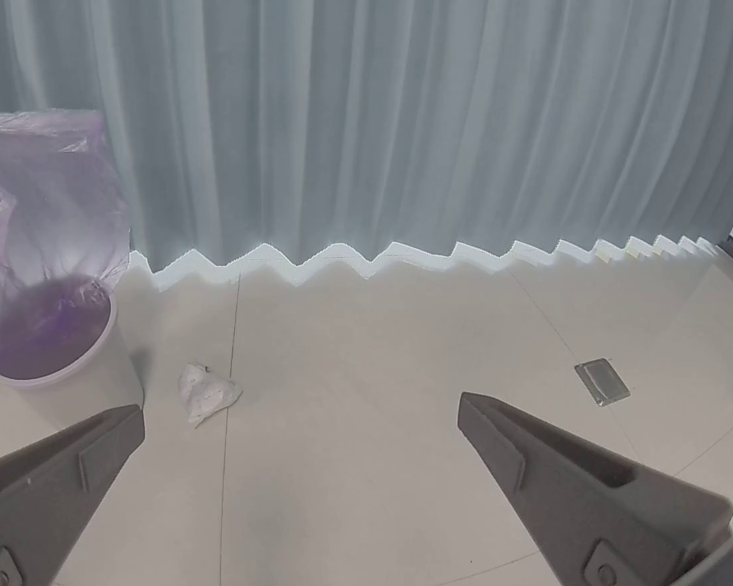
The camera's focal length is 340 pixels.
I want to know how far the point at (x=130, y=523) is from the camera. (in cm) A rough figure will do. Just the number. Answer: 40
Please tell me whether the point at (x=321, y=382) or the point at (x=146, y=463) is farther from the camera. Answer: point at (x=321, y=382)
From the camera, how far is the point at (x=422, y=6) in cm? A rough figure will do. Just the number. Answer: 54
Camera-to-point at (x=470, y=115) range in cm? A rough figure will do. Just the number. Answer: 72
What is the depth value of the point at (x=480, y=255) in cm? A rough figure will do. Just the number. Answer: 105
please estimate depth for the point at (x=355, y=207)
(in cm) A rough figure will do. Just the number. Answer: 85
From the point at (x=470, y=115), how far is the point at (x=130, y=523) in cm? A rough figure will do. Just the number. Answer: 102
